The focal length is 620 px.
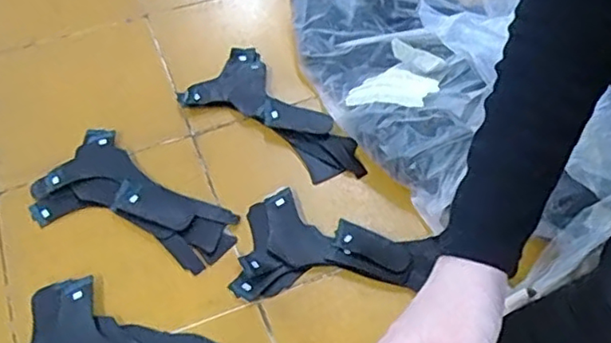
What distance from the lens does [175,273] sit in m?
0.55

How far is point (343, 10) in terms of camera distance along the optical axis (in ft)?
2.27

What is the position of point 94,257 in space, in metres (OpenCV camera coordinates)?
(-0.191, 0.078, 0.558)

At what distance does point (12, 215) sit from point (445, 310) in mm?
431

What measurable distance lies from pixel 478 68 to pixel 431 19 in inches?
3.33

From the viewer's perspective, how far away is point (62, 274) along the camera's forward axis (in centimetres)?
54.7

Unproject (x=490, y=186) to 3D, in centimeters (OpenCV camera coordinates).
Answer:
(11.2, 0.9, 37.6)

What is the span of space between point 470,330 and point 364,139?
28.3 centimetres

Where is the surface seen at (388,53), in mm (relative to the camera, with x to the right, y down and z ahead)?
(86, -123, 642)

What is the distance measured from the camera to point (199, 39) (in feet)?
2.33

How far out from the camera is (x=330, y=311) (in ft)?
1.75

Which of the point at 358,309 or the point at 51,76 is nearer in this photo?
the point at 358,309

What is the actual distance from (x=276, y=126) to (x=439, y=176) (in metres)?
0.18

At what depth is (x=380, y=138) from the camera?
58.4cm

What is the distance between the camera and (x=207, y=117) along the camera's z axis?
2.130 feet

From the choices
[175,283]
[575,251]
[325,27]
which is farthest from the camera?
[325,27]

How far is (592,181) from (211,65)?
40.5cm

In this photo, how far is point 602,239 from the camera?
0.48 metres

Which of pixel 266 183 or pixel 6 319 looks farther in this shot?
pixel 266 183

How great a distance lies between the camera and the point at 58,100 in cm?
67.6

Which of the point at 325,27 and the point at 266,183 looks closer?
the point at 266,183

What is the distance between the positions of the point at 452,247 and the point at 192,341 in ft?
0.84

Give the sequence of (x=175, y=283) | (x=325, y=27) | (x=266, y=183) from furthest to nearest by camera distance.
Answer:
(x=325, y=27)
(x=266, y=183)
(x=175, y=283)
